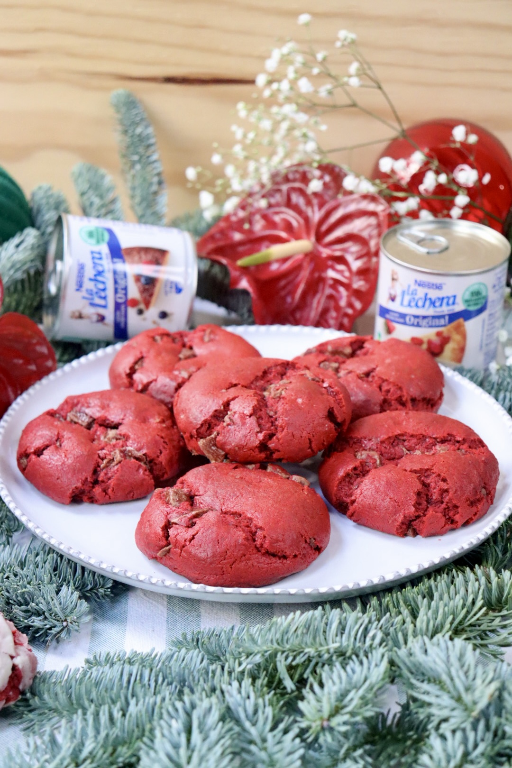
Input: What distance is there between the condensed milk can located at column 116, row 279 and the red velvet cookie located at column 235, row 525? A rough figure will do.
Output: ~19 centimeters
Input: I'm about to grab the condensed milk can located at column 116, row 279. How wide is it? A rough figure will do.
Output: ~8 centimeters
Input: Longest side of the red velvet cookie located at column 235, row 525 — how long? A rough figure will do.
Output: ~8 centimeters
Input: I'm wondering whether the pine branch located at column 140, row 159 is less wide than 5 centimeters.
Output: yep
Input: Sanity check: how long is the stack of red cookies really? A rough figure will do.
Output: ~21 centimeters
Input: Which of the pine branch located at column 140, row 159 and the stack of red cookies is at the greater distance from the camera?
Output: the pine branch
